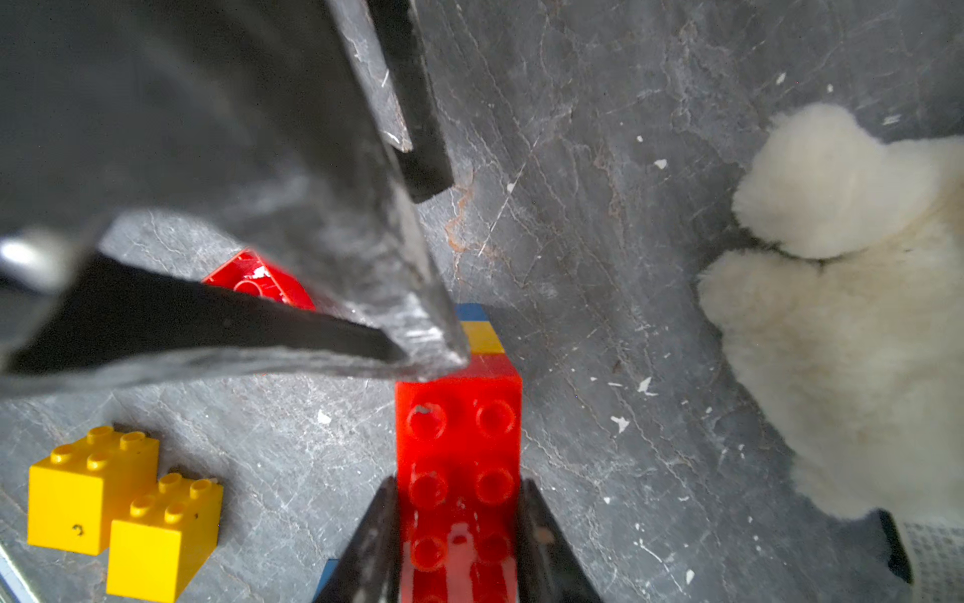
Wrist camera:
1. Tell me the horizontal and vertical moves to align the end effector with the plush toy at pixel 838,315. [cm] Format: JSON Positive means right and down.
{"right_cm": 14.7, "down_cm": -2.4}
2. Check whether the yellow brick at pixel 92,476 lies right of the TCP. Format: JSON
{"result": false}
